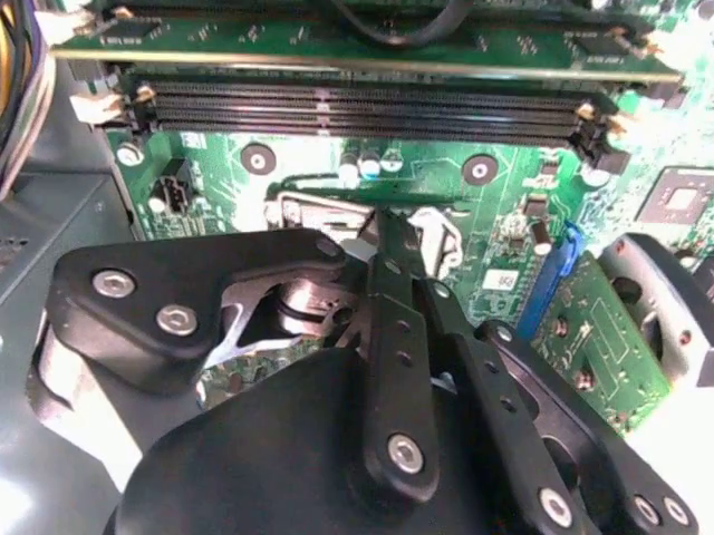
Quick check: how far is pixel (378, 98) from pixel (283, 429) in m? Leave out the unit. 0.10
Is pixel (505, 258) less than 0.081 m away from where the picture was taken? no
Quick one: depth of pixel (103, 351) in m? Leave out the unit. 0.07
